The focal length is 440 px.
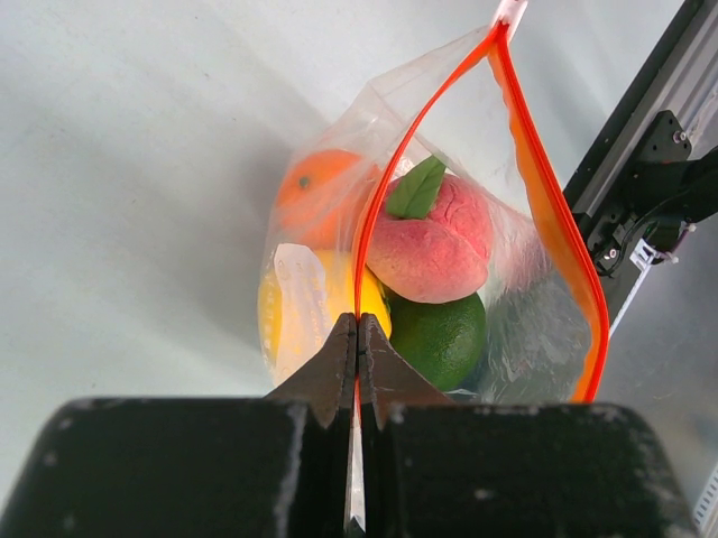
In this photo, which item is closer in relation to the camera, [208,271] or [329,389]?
[329,389]

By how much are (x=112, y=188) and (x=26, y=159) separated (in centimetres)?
4.9

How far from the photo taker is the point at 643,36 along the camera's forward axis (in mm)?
486

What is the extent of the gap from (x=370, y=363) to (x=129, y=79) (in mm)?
288

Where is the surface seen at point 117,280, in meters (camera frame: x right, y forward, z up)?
(-0.168, 0.297, -0.006)

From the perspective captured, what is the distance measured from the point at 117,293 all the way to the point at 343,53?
24.8 centimetres

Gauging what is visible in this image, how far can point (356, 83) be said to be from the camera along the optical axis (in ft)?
1.162

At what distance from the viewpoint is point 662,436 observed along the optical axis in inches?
22.64

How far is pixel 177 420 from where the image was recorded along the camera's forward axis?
0.034m

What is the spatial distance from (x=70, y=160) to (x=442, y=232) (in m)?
0.241

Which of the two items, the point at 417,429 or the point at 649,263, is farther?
the point at 649,263

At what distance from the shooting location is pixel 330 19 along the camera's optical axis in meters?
0.340

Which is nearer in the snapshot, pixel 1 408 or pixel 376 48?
pixel 1 408

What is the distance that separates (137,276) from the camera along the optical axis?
0.992ft

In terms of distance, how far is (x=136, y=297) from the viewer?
11.94 inches

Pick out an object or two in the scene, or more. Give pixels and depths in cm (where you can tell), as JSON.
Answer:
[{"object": "zipper", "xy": [548, 191]}, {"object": "yellow fruit", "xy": [297, 308], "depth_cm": 20.2}, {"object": "orange fruit", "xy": [314, 185], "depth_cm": 26.5}, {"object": "pink peach", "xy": [432, 241], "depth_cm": 24.1}, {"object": "round green fruit", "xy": [443, 336]}]

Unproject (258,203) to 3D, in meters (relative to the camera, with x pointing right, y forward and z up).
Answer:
(-0.079, 0.332, 0.052)

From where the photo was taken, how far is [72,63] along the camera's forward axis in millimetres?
275
